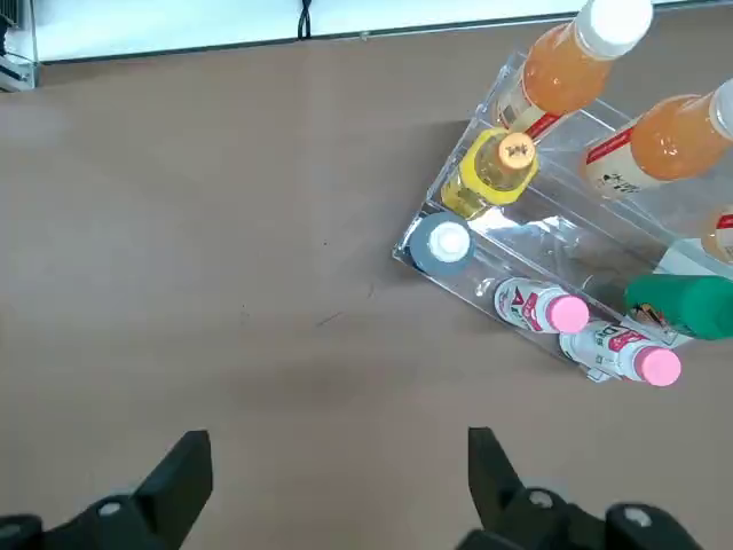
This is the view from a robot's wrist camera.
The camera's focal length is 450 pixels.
How far do I shift left or right to line up with the green bottle? (Unit: inches)
Right by 12.7in.
How much further along its pointing direction must the tool tip go to reach the level of the green bottle? (Unit: inches)
11.2in.
